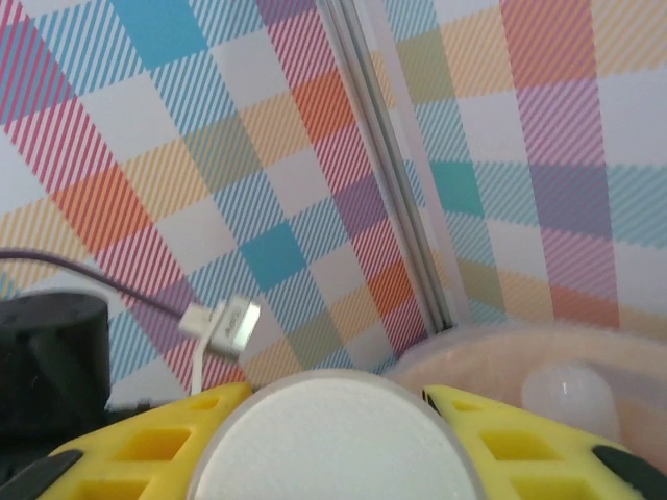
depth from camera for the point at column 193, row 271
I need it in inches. approx. 23 inches
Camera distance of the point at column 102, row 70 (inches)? approx. 19 inches
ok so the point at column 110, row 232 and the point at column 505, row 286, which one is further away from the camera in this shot the point at column 505, row 286
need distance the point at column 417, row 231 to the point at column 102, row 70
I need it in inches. approx. 21 inches
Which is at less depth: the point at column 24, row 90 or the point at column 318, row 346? the point at column 24, row 90
